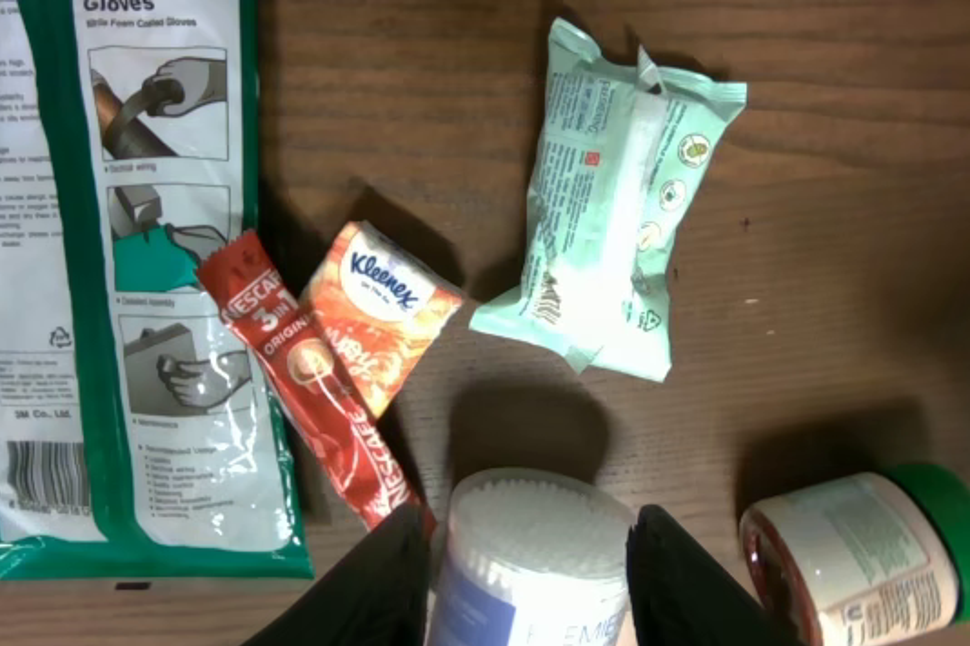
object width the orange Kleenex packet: 50 mm
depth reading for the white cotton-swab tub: 204 mm
